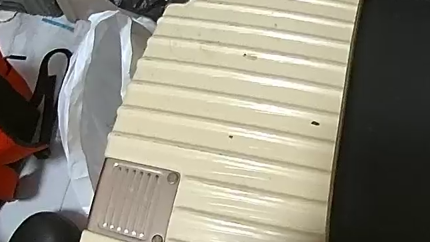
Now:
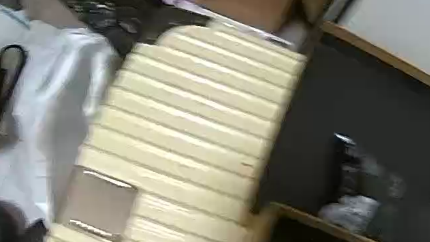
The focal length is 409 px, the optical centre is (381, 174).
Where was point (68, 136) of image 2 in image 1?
[104, 127]
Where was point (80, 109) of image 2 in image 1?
[119, 95]
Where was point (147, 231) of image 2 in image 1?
[197, 226]
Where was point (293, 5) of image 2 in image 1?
out of view
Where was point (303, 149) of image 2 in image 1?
[389, 94]
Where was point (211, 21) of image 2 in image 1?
out of view
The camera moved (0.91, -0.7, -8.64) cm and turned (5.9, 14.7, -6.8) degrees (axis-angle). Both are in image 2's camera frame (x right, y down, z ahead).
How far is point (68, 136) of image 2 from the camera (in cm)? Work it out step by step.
In image 1: (104, 127)
Lens distortion: too large to triangulate
Estimated depth ≈ 31.3 cm
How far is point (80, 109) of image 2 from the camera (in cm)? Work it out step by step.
In image 1: (119, 95)
Lens distortion: too large to triangulate
Estimated depth ≈ 31.3 cm
